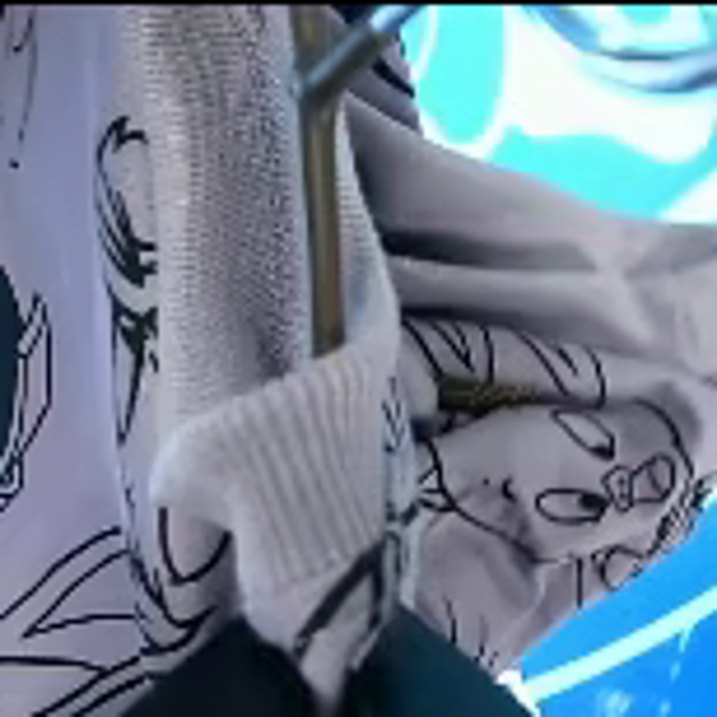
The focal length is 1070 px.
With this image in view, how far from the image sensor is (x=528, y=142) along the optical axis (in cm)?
43.2

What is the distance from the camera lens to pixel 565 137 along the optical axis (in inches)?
17.22

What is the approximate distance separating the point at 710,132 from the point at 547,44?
83 mm

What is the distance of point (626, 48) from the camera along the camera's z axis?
0.443 m

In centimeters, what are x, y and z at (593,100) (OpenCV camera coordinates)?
(9.3, -10.2, 44.0)

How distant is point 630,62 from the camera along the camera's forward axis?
0.444 metres

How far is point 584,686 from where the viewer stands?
46.7 cm

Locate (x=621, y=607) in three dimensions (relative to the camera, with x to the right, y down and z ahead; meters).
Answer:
(0.116, 0.110, 0.469)

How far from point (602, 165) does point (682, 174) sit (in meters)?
0.037

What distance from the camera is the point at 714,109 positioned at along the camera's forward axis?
45.9 cm

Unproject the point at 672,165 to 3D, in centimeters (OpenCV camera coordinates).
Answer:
(12.9, -7.9, 45.5)

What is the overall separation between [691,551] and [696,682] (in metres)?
0.063

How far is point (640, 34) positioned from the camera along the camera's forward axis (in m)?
0.444

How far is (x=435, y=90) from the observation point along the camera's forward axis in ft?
1.365

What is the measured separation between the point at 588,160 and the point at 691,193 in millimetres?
51

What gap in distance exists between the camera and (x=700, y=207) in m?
0.463
